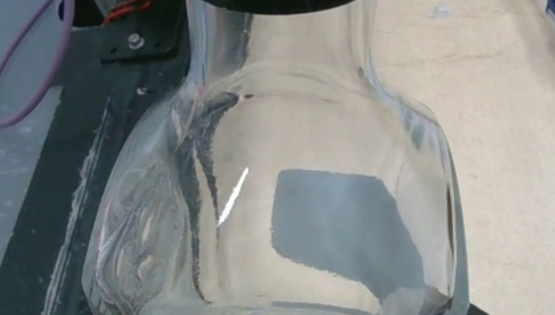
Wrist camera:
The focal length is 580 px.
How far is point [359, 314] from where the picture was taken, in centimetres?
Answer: Maybe 9.0cm.
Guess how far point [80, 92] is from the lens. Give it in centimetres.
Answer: The depth is 48.1cm.
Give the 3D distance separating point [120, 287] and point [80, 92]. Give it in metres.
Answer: My estimate is 0.419m.
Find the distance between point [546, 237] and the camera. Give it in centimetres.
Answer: I'd estimate 32.4cm.
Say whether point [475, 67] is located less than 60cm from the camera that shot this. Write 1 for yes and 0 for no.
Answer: 1
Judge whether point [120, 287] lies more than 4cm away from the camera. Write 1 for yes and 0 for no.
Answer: 1
